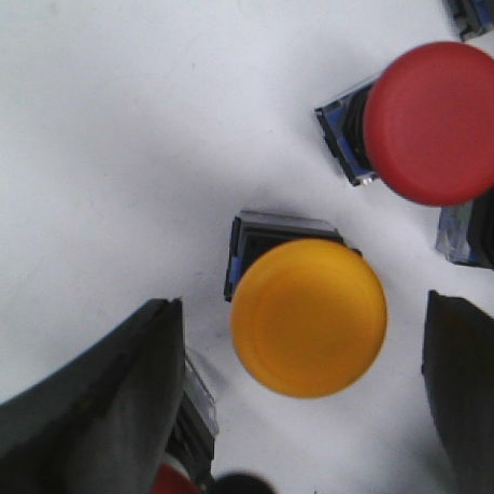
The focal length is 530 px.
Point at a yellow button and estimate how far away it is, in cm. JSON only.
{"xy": [308, 315], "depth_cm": 12.5}
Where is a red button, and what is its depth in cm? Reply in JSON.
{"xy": [442, 122], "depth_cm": 12.4}
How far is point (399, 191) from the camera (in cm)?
12.8
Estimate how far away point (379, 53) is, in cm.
19.6
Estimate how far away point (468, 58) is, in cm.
12.3
